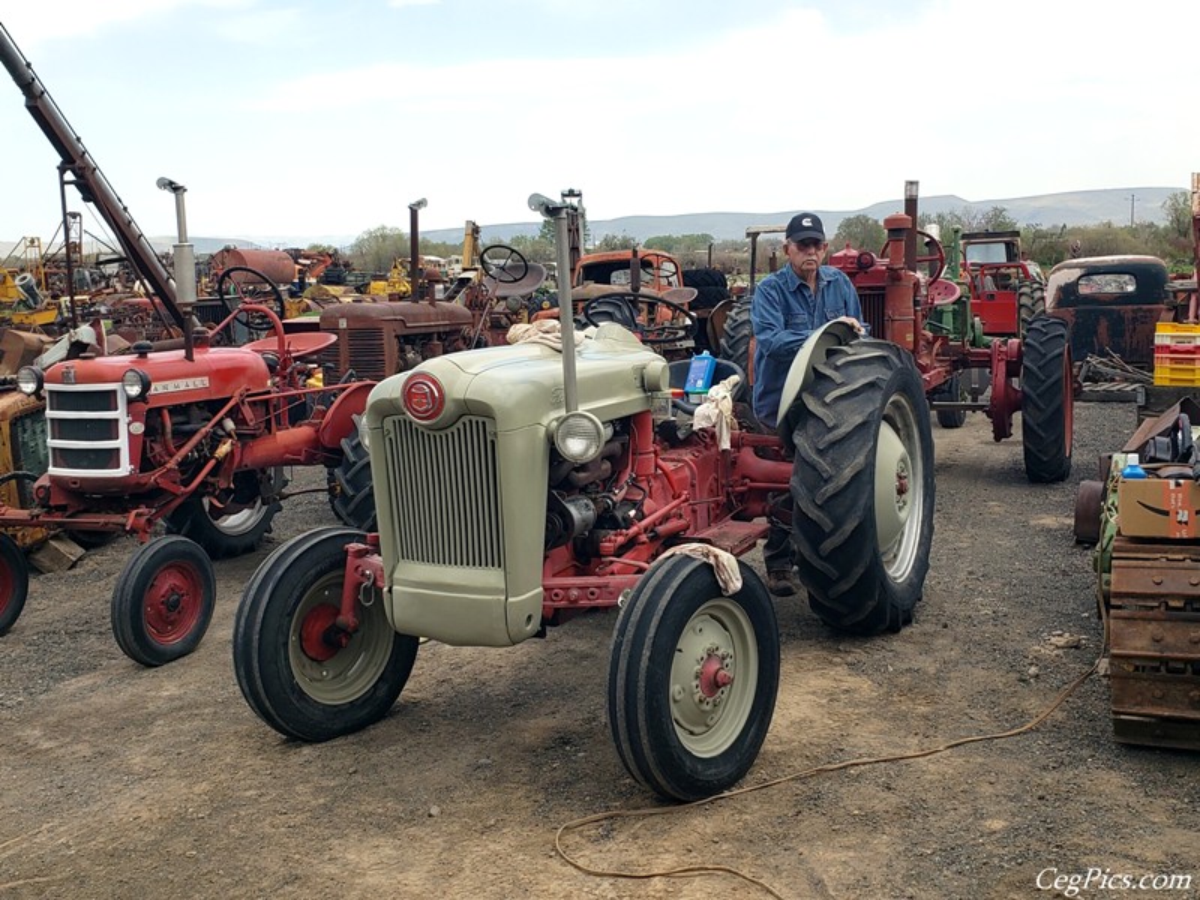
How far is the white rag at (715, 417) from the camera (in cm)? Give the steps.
Endpoints: (732, 375), (727, 450)
Real span: about 31.9 cm
Span in the image = sqrt((732 - 727)^2 + (450 - 375)^2) = 75 px
Focal length: about 1180 px
Distance from the camera = focal length * real span / span in the image = 1180 * 31.9 / 75 = 501.9 cm
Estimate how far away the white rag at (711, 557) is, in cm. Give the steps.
Endpoints: (667, 549), (741, 587)
Real span: about 26.8 cm
Span in the image = sqrt((741 - 667)^2 + (587 - 549)^2) = 83 px
Distance from the camera = focal length * real span / span in the image = 1180 * 26.8 / 83 = 381.0 cm
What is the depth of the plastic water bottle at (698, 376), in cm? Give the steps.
Endpoints: (705, 351), (692, 402)
Real span: about 23.6 cm
Span in the image = sqrt((705 - 692)^2 + (402 - 351)^2) = 53 px
Distance from the camera = focal length * real span / span in the image = 1180 * 23.6 / 53 = 525.4 cm
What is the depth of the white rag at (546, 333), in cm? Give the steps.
Endpoints: (509, 328), (584, 340)
Real span: about 29.5 cm
Span in the image = sqrt((584 - 509)^2 + (340 - 328)^2) = 76 px
Distance from the camera = focal length * real span / span in the image = 1180 * 29.5 / 76 = 458.0 cm
